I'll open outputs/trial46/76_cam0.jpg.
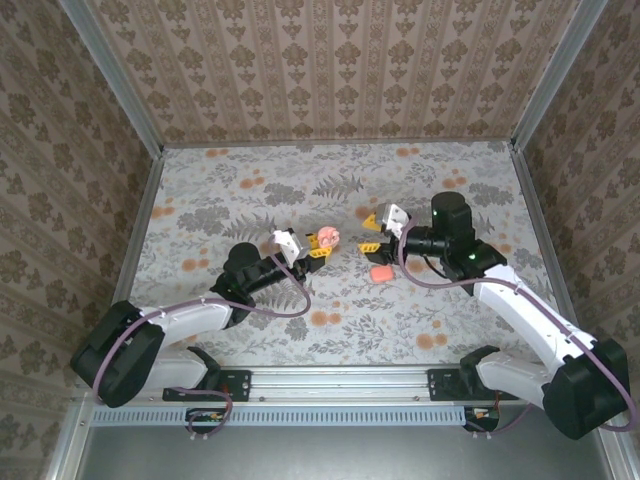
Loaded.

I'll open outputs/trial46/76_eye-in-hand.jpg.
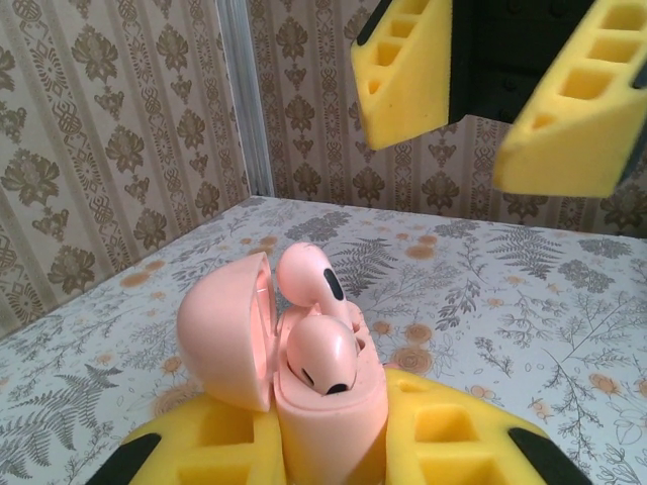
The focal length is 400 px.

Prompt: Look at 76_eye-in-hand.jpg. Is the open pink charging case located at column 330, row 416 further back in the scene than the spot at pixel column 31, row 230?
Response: No

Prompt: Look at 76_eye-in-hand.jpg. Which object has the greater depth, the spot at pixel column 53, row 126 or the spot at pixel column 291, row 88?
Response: The spot at pixel column 291, row 88

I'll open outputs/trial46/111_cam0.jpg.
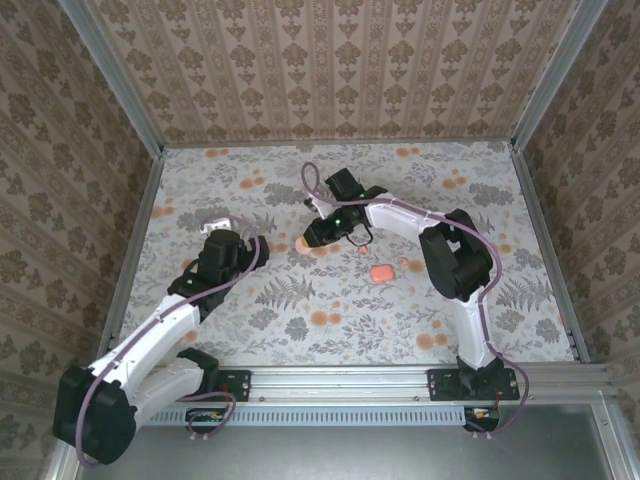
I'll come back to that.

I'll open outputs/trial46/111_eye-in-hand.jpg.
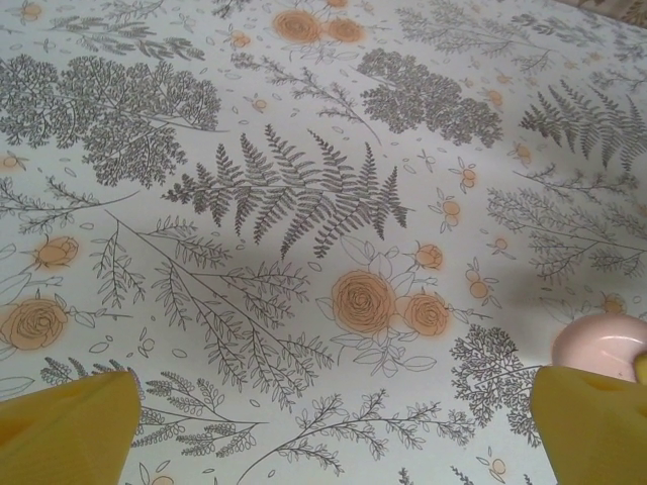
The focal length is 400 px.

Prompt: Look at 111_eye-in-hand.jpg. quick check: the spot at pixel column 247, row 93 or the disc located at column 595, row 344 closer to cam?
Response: The disc located at column 595, row 344

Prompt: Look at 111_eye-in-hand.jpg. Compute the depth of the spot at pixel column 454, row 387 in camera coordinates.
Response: 0.229 m

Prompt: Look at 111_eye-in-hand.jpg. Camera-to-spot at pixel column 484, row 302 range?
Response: 0.256 m

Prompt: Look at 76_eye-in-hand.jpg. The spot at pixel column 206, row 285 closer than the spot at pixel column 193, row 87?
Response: Yes

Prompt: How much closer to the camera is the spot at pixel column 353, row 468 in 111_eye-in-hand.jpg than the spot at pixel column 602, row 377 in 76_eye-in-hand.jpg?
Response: 0.139 m

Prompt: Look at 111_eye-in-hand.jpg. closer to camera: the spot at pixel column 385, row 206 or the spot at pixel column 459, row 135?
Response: The spot at pixel column 385, row 206

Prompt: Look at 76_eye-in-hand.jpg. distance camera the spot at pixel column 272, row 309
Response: 0.085 m

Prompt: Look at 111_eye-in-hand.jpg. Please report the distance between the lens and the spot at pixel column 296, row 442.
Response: 0.201 m

